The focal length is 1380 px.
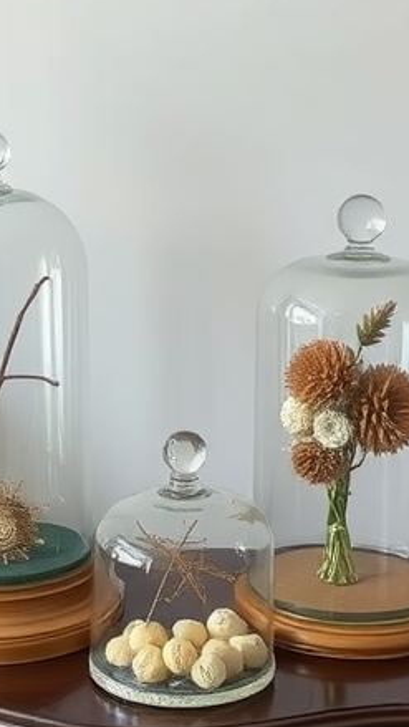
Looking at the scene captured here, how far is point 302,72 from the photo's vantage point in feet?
5.34

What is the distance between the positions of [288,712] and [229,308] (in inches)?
21.8

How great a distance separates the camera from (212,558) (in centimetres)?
146

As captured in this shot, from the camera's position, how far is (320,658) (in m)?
1.43

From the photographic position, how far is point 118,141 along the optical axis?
166cm

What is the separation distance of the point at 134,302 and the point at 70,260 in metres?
0.12

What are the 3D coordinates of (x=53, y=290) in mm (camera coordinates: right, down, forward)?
(-178, -86, 1618)

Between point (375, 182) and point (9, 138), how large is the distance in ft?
1.45

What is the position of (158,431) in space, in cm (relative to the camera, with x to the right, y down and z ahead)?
(-6, 9, 172)

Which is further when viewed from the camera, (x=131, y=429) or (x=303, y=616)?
(x=131, y=429)

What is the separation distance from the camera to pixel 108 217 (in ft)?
5.51

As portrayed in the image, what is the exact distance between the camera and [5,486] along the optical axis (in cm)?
160

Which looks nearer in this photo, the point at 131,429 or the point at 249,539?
the point at 249,539

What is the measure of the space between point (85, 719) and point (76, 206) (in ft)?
2.16

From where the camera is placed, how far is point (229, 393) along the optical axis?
1708 mm

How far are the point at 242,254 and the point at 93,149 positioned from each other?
0.72ft

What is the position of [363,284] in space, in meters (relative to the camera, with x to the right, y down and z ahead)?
(0.18, -0.09, 1.57)

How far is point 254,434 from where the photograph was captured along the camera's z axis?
5.58 ft

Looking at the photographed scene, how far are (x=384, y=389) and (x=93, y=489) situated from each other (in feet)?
1.55

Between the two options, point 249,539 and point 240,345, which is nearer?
point 249,539

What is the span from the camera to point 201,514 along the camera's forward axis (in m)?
1.44
